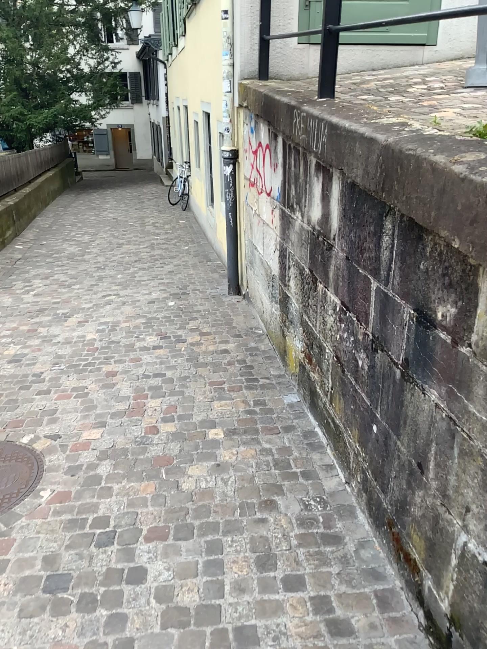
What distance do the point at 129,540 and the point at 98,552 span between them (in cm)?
12

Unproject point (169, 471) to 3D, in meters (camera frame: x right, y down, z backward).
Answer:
(-0.34, 0.73, -2.56)

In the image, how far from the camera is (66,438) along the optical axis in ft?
9.49

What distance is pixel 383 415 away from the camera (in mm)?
1918

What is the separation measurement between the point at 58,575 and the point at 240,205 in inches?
132

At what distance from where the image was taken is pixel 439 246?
4.78ft

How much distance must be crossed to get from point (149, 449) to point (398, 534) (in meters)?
1.36

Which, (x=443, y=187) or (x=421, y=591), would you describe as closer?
(x=443, y=187)

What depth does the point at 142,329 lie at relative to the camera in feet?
14.4

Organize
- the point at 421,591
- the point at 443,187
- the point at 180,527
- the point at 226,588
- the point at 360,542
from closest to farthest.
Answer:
1. the point at 443,187
2. the point at 421,591
3. the point at 226,588
4. the point at 360,542
5. the point at 180,527

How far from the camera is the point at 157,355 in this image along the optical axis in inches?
154

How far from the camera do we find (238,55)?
4449mm

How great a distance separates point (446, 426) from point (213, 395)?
1956 mm

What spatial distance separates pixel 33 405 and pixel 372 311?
2.25 m

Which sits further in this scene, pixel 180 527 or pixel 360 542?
pixel 180 527

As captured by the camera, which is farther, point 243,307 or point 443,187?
point 243,307

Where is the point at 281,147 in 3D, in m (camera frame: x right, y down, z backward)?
(0.23, -1.02, -3.22)

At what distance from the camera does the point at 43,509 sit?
235 centimetres

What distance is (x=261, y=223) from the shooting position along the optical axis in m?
4.08

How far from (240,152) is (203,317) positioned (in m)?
1.41

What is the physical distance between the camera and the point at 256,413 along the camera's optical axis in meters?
3.05

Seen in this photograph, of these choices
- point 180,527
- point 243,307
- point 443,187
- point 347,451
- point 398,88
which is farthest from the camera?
point 243,307

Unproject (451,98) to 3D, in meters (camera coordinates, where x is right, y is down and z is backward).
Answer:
(1.04, -1.08, -2.67)
